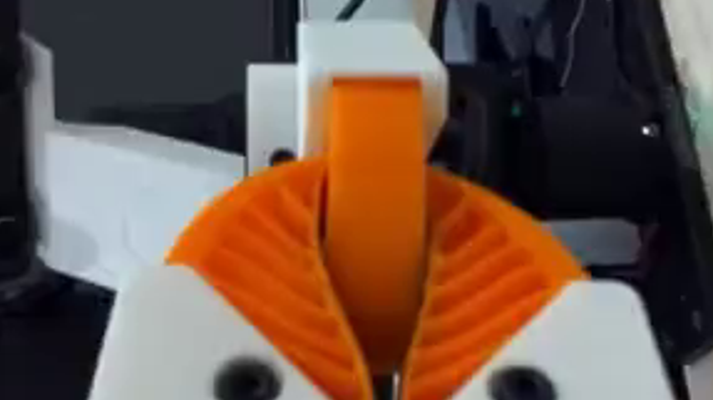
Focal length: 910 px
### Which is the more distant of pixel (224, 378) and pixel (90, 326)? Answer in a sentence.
Of pixel (224, 378) and pixel (90, 326), the one farther from the camera is pixel (90, 326).

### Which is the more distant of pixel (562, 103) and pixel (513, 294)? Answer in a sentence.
Of pixel (562, 103) and pixel (513, 294), the one farther from the camera is pixel (562, 103).

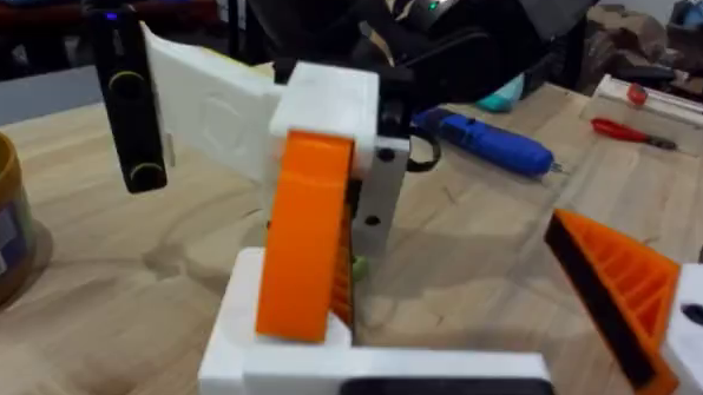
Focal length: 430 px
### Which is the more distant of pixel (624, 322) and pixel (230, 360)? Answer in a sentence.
Of pixel (624, 322) and pixel (230, 360), the one farther from the camera is pixel (624, 322).

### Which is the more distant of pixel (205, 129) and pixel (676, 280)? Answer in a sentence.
Of pixel (205, 129) and pixel (676, 280), the one farther from the camera is pixel (205, 129).

